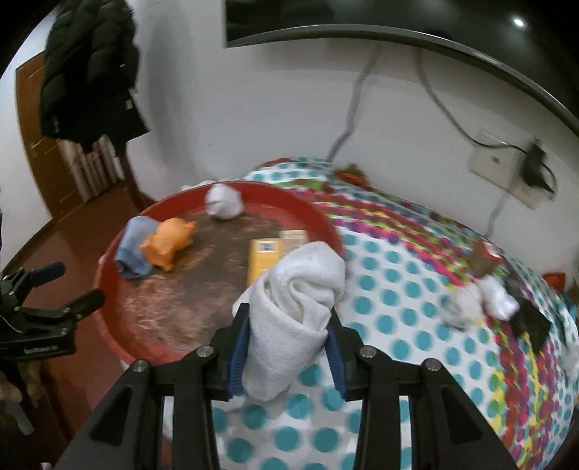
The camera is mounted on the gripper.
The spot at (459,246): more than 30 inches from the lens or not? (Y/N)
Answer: N
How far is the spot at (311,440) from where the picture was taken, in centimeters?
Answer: I'd estimate 13.7 centimeters.
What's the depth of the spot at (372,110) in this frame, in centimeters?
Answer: Estimated at 34.3 centimeters.
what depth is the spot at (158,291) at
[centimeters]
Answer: The spot at (158,291) sits about 24.7 centimeters away.
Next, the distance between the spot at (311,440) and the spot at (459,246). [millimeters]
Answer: About 372 millimeters, straight-line.
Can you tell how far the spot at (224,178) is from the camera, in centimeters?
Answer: Estimated at 74.9 centimeters.
